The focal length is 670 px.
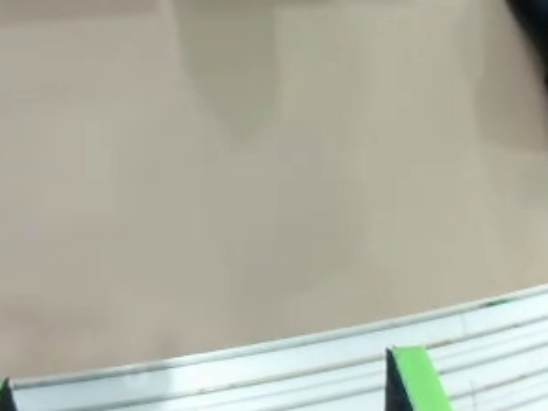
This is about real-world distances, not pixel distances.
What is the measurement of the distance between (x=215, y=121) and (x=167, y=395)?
0.887 ft

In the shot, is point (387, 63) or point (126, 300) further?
point (387, 63)

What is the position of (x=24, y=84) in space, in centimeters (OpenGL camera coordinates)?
(-19.2, 9.5, -49.3)

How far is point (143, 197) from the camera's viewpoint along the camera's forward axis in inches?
19.86

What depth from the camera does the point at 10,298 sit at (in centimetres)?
46.7

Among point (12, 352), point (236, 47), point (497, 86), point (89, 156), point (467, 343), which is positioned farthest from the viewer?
point (467, 343)

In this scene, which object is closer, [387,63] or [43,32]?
[43,32]

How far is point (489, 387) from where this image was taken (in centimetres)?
70.8

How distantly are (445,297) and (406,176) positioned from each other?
0.11m

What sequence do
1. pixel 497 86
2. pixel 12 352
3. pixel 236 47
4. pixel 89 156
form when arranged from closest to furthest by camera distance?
1. pixel 12 352
2. pixel 89 156
3. pixel 236 47
4. pixel 497 86

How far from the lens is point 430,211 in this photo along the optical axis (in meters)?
0.56

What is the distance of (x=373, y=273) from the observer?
544mm

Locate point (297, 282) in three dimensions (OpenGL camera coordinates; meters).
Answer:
(0.019, -0.060, -0.526)

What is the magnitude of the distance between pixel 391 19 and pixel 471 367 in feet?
1.24

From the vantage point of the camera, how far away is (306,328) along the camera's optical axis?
0.52 metres

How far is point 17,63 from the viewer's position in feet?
1.62

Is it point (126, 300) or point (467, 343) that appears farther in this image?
point (467, 343)

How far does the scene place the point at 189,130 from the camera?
52.2cm

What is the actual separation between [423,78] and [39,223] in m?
0.35

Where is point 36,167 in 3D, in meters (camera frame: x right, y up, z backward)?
(-0.179, 0.029, -0.486)

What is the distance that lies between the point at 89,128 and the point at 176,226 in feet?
0.33

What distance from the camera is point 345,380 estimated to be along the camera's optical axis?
668 mm

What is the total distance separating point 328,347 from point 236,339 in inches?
7.35
